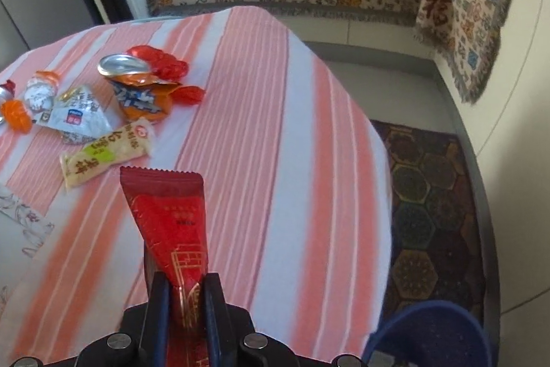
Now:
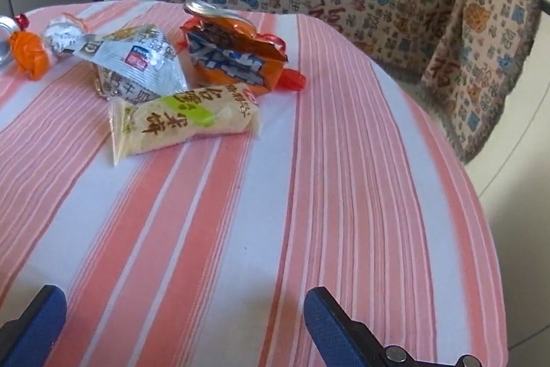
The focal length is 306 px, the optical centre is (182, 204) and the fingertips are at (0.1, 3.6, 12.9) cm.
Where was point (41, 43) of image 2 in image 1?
[23, 106]
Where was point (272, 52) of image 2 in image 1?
[159, 87]
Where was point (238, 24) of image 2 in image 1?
[126, 78]
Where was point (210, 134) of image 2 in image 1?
[118, 164]
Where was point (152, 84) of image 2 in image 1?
[87, 132]
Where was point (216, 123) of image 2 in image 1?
[117, 158]
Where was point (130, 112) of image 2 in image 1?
[67, 162]
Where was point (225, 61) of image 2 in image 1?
[135, 98]
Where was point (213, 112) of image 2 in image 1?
[114, 152]
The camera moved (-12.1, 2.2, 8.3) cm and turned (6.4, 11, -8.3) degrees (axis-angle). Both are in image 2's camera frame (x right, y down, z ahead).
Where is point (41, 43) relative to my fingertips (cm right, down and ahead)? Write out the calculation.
Match in image 1: (23, 106)
Lens distortion: too large to triangulate
Depth by eye ~ 22.1 cm
Right of the camera ~ -12.4 cm
Down from the camera ~ -14.2 cm
From the fingertips = (right, down, depth) - fingertips = (-12.4, -14.2, 22.1) - (0.1, 3.6, 12.9) = (-12.5, -17.8, 9.2) cm
If I closed now, would that point be between the fingertips? no
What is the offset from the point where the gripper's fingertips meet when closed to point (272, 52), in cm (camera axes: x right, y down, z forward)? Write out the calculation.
Match in image 1: (159, 87)
Lens distortion: too large to triangulate
Depth by eye ~ 18.9 cm
Right of the camera ~ 6.3 cm
Down from the camera ~ -10.7 cm
From the fingertips = (right, down, depth) - fingertips = (6.3, -10.7, 18.9) - (0.1, 3.6, 12.9) = (6.2, -14.3, 6.0) cm
If I closed now, would that point be between the fingertips? no
